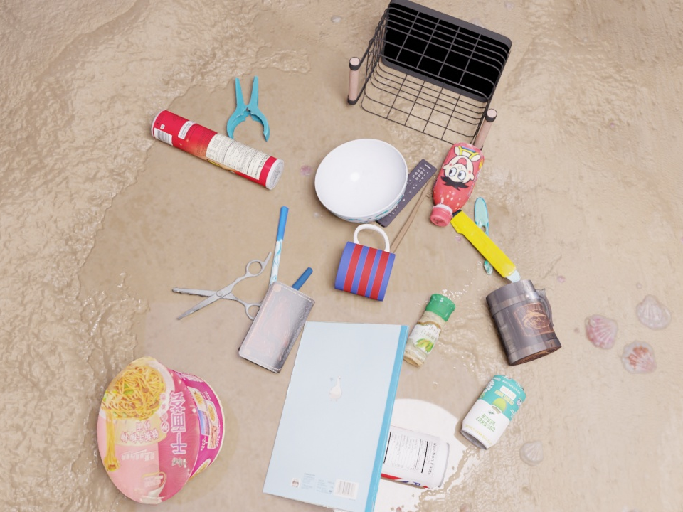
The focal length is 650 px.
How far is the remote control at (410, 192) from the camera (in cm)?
107.2
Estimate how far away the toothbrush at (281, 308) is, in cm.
99.3
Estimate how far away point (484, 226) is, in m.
1.046
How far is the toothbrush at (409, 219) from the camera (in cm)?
105.6
